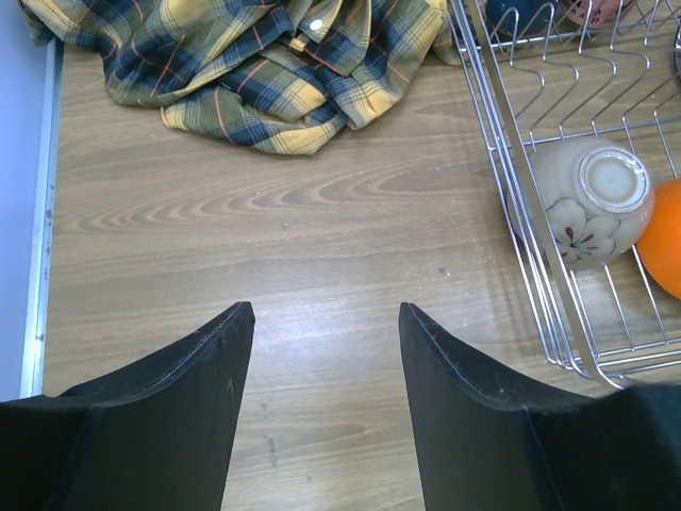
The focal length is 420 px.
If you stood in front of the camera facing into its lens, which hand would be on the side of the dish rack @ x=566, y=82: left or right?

left

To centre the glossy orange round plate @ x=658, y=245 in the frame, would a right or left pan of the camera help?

right

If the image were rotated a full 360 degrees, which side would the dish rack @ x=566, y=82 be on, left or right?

right

